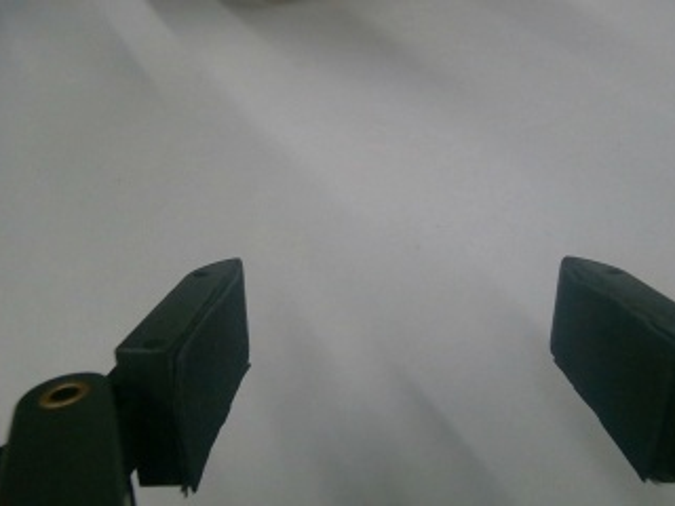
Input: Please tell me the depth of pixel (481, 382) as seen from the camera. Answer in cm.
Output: 13.8 cm
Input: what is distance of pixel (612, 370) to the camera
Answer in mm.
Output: 79 mm
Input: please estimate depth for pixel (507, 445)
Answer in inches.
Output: 5.0 in
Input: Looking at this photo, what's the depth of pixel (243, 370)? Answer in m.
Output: 0.093 m
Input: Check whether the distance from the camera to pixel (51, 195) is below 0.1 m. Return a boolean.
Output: false
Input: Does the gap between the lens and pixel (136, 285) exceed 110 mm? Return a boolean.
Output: true
